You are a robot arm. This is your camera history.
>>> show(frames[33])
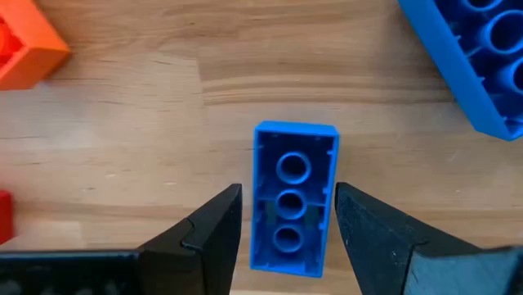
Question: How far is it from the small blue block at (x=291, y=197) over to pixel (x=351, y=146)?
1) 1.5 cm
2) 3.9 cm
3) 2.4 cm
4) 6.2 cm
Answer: 2

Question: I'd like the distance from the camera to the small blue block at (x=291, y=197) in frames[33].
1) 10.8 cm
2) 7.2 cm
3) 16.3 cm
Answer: 1

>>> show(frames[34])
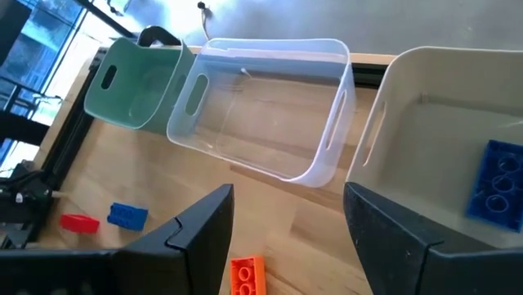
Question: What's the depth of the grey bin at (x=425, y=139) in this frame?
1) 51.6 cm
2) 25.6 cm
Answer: 2

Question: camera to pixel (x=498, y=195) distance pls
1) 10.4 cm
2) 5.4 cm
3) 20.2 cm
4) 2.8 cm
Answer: 3

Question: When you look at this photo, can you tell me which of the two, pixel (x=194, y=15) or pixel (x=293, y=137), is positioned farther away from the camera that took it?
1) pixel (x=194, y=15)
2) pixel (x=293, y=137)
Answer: 1

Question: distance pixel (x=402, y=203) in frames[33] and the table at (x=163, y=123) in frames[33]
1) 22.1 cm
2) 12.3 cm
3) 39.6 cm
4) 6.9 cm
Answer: 2

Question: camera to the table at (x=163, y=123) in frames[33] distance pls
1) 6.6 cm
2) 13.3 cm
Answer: 2

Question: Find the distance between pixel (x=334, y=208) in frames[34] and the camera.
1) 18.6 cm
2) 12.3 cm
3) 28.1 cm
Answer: 3

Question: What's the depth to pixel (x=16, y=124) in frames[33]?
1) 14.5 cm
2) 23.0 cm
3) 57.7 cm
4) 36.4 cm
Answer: 1

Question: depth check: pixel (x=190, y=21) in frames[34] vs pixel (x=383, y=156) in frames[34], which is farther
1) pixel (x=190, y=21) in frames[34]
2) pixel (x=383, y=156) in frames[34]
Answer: 1

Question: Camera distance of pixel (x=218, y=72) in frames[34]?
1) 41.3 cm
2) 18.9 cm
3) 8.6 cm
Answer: 1

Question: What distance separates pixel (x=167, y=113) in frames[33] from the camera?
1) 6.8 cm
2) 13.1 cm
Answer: 2

